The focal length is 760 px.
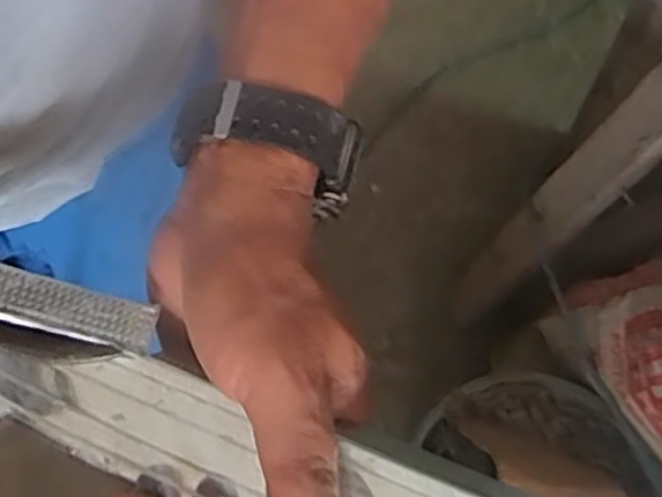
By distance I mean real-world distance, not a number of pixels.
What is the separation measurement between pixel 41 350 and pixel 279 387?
0.295 feet

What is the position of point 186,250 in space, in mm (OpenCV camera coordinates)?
(-52, 0, 270)

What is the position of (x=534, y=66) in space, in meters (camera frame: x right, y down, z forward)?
(0.451, -0.409, 1.703)

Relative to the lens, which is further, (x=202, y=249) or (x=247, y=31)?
(x=247, y=31)

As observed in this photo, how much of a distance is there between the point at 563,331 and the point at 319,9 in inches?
33.27

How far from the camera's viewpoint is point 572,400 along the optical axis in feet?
3.372

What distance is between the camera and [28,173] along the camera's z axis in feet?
1.320

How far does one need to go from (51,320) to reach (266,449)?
92 millimetres

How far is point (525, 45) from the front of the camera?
1.731 m

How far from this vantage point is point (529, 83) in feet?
5.511

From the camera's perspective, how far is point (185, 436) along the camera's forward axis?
0.901 feet

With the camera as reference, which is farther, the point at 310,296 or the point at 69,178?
the point at 69,178

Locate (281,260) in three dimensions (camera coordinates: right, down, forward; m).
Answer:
(-0.017, 0.004, 0.258)

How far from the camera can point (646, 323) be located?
2.918 feet

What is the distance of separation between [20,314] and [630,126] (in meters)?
0.841

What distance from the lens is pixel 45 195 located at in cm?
42.6

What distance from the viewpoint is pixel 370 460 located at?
0.846 ft

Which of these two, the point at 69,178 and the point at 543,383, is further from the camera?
the point at 543,383

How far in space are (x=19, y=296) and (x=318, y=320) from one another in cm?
10.9

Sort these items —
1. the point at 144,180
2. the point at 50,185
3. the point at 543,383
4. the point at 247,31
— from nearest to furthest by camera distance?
the point at 247,31, the point at 50,185, the point at 144,180, the point at 543,383

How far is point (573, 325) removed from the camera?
3.337ft

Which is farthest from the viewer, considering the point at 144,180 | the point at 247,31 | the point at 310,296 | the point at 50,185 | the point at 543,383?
the point at 543,383

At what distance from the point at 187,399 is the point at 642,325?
74.2 cm
